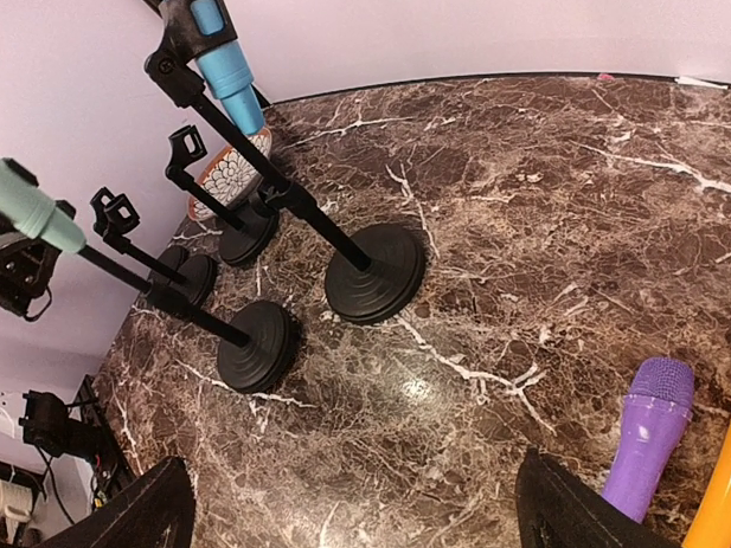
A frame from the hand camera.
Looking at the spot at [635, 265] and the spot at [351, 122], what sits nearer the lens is the spot at [635, 265].
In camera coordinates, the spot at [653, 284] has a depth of 10.4in.
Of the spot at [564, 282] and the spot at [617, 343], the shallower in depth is the spot at [617, 343].
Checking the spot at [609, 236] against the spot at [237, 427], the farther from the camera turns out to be the spot at [237, 427].
